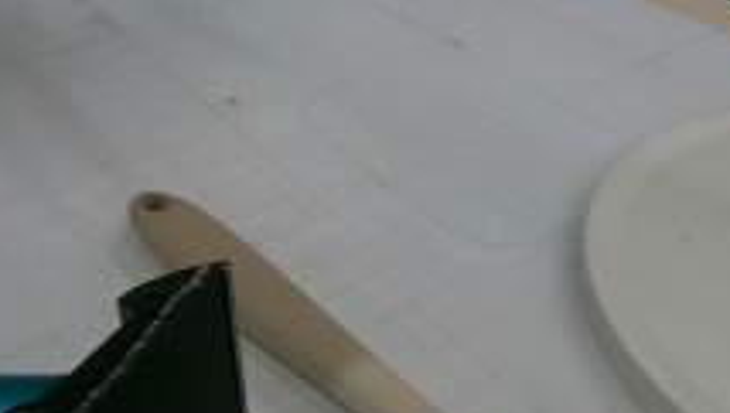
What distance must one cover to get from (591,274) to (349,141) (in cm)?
13.1

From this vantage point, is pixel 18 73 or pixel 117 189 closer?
pixel 117 189

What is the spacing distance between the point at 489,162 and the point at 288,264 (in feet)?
0.314

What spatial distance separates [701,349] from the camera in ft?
0.648

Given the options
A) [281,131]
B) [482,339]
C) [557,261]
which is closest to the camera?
[482,339]

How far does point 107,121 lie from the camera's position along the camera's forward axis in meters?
0.347

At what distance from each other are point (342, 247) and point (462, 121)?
0.097m

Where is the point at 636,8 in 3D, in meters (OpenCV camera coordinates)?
(0.157, -0.114, 0.421)

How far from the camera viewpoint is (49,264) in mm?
268

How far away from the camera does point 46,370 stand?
228 mm

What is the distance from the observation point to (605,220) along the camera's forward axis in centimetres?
24.8

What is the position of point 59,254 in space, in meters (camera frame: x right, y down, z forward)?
(-0.104, 0.017, 0.272)

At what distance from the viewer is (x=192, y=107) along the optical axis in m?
0.352

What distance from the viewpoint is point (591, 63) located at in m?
0.369

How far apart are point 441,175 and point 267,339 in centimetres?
11.0

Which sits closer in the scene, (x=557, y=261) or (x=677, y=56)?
(x=557, y=261)

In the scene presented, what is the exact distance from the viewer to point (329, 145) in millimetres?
320

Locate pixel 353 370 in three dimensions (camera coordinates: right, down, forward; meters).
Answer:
(-0.003, 0.045, 0.201)

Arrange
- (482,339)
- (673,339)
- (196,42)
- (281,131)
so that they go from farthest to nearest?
(196,42), (281,131), (482,339), (673,339)

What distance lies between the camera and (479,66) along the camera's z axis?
1.215 ft

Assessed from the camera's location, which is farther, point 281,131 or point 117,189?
point 281,131

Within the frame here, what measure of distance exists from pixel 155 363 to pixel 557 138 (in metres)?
0.262

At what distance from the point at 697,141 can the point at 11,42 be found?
0.343m
